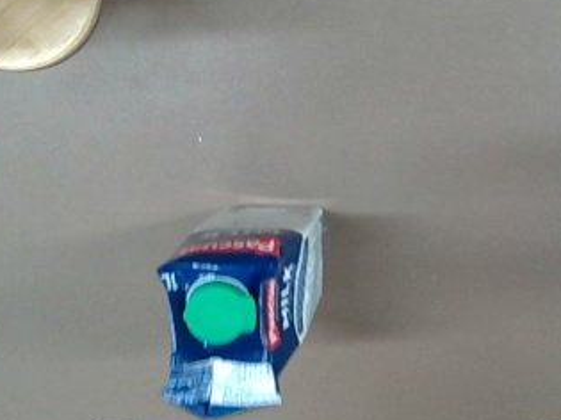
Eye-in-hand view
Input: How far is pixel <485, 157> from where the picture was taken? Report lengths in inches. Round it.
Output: 20 inches.
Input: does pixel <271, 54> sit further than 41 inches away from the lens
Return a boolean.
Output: False
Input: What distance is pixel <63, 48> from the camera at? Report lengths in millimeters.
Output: 528 millimeters.
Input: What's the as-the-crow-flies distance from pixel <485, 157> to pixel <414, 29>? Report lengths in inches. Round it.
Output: 4 inches.
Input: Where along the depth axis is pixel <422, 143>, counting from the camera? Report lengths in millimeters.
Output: 516 millimeters.
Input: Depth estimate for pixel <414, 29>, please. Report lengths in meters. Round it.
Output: 0.50 meters.
